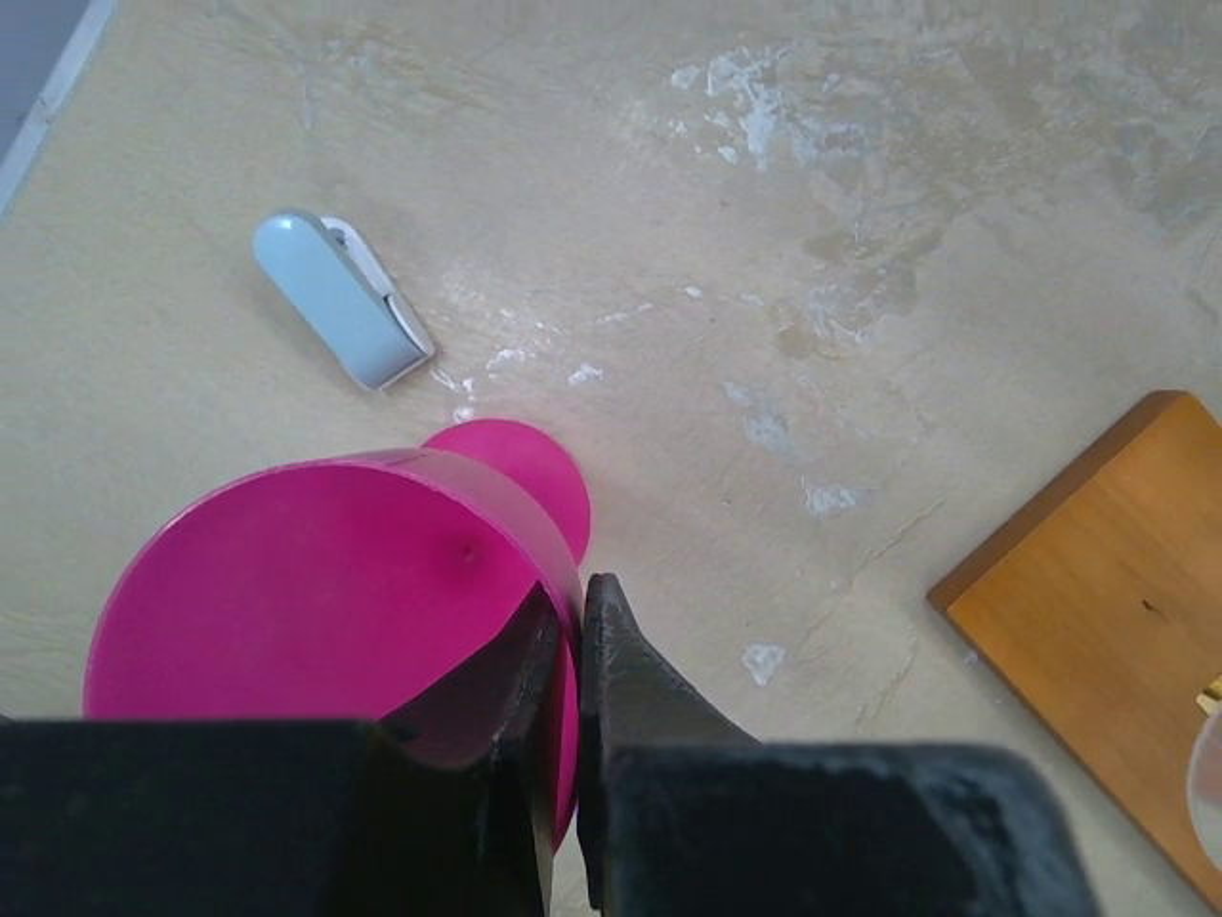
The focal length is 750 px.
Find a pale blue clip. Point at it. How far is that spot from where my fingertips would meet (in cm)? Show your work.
Where the fingertips would meet: pixel (579, 590), depth: about 14.8 cm
Pale blue clip: pixel (344, 325), depth: about 24.5 cm
Forward = object depth - fingertip depth = 24.5 - 14.8 = 9.7 cm
Right of the fingertips: about -8.3 cm
Down from the fingertips: about -7.1 cm
Straight-line distance = sqrt(forward^2 + right^2 + down^2) = sqrt(9.7^2 + (-8.3)^2 + (-7.1)^2) = 14.6 cm
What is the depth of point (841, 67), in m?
0.275
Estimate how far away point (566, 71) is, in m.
0.274
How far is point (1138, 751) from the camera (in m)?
0.281
